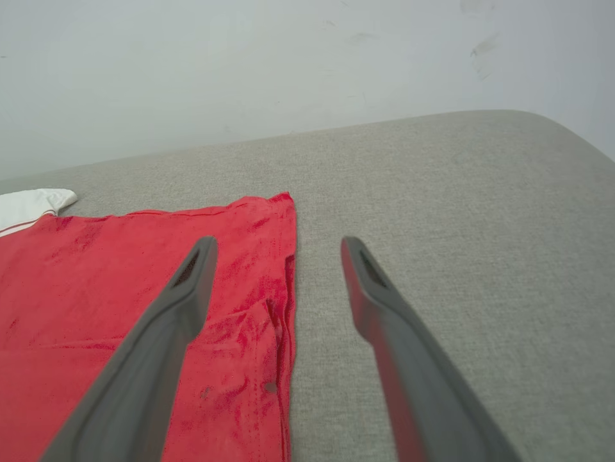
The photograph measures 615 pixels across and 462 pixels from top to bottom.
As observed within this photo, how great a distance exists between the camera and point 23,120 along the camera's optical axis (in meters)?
0.59

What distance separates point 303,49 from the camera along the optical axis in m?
0.54

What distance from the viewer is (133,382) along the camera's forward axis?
0.06 meters

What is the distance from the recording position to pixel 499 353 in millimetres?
190

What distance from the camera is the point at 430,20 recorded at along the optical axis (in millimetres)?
516

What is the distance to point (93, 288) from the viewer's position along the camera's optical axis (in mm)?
245

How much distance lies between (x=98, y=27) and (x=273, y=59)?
0.31 m

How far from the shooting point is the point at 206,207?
30.9cm

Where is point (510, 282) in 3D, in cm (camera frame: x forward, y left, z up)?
(22.3, -13.7, -3.4)

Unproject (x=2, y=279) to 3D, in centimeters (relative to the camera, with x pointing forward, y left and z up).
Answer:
(26.7, 29.2, -4.7)

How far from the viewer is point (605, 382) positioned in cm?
17.6

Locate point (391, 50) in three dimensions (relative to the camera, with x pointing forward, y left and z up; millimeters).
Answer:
(544, -142, 308)

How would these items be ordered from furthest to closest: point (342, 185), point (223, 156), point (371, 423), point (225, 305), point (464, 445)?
1. point (223, 156)
2. point (342, 185)
3. point (225, 305)
4. point (371, 423)
5. point (464, 445)

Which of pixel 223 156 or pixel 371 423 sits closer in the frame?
pixel 371 423

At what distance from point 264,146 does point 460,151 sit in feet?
0.77

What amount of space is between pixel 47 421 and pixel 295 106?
57.2 cm

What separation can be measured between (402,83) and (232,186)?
413mm

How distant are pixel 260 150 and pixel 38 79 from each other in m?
0.51

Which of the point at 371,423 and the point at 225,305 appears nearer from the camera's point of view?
the point at 371,423

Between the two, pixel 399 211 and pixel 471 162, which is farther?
pixel 471 162

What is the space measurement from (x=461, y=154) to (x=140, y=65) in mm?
548

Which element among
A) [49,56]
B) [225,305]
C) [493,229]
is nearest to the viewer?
[225,305]

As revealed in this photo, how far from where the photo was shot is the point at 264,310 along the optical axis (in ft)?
0.68
